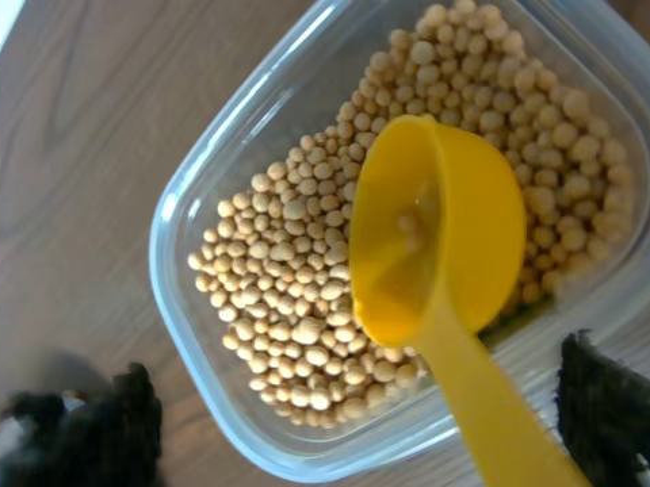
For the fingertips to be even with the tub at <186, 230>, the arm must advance 0.078 meters.
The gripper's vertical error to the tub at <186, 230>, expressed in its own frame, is 0.007 meters up.
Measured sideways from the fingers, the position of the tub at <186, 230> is 0.059 meters left.
